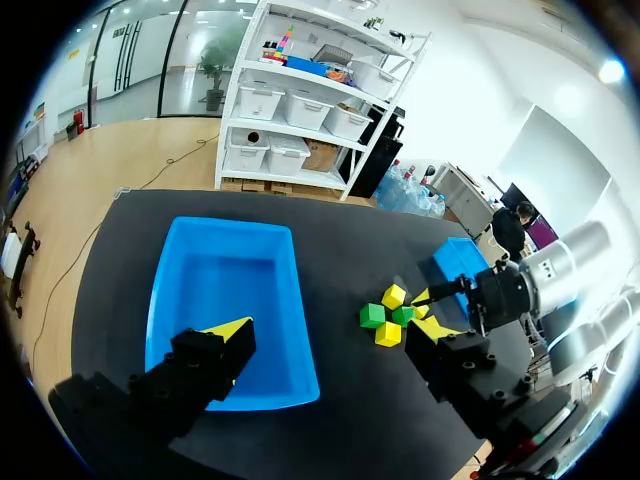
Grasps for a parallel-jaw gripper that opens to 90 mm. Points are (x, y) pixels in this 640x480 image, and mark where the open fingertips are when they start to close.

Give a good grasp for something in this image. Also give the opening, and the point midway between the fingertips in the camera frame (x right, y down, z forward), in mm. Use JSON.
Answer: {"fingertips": [[354, 315], [396, 345]], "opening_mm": 89, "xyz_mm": [74, 139, 311]}

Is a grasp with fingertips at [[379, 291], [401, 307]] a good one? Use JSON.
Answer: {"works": false, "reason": "blocked"}

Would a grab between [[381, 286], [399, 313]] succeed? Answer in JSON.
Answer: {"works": false, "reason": "blocked"}

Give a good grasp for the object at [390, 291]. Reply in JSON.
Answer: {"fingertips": [[383, 309], [387, 285]]}

